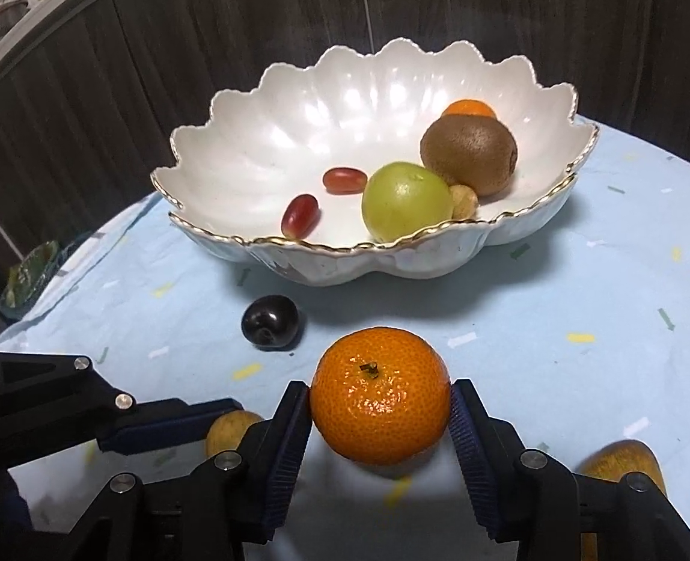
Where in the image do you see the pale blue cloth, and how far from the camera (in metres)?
(583,299), 0.168 metres

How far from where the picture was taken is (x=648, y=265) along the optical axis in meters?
0.171

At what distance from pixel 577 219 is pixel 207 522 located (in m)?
0.250

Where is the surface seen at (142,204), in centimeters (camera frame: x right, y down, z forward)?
(-19.7, -7.4, 31.5)

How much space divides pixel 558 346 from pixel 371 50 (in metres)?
0.483

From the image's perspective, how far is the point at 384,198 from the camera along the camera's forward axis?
0.591 ft

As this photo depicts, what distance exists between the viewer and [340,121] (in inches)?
12.59

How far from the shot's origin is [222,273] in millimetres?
232

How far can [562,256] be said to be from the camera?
0.625ft

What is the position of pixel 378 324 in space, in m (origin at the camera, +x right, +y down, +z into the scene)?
(0.017, 0.022, 0.186)

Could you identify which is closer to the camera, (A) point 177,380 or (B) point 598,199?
(A) point 177,380

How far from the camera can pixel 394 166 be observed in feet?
0.605

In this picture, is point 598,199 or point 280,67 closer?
point 598,199

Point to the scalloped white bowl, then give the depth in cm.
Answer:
[373, 263], 15.1 cm

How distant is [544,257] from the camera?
0.193m

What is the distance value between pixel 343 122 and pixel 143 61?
17.42 inches

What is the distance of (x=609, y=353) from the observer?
14.4 centimetres

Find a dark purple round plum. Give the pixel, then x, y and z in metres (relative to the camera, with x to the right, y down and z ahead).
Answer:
(270, 323), at (-0.036, 0.020, 0.176)

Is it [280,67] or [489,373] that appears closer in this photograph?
[489,373]

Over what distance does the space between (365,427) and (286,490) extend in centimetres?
2.9
